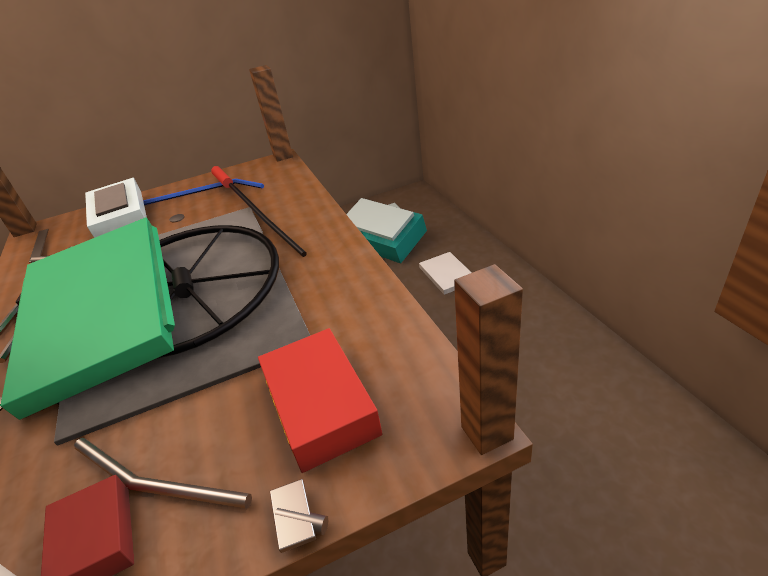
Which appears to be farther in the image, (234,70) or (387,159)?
(387,159)

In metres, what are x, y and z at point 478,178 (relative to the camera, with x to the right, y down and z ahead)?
(0.500, -0.579, 2.624)

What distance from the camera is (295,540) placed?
0.664 metres

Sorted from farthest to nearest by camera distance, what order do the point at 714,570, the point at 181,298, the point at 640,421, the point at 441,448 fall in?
the point at 640,421
the point at 714,570
the point at 181,298
the point at 441,448

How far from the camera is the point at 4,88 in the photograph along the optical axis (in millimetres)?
2182

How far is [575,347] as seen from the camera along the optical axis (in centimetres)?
198.9

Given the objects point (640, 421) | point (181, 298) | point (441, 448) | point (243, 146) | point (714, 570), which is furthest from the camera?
point (243, 146)

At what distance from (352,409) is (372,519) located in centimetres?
15.9

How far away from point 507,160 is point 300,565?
6.651 feet

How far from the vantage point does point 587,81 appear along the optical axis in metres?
1.701

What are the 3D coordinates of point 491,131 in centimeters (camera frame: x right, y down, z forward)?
(51.0, -74.3, 235.6)

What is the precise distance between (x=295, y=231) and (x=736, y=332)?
134.5 cm

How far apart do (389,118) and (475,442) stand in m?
2.555

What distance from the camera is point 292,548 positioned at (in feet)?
2.181

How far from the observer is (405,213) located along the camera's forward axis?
2.597 m

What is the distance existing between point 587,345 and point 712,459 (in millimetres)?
573

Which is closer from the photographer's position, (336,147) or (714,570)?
(714,570)

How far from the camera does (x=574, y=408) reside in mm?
1766

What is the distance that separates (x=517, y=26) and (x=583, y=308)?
118.3cm

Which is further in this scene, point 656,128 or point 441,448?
point 656,128

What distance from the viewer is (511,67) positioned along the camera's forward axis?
6.738ft

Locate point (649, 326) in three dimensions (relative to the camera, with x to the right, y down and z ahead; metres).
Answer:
(0.979, 0.142, 1.830)

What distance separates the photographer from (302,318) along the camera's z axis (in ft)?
3.420
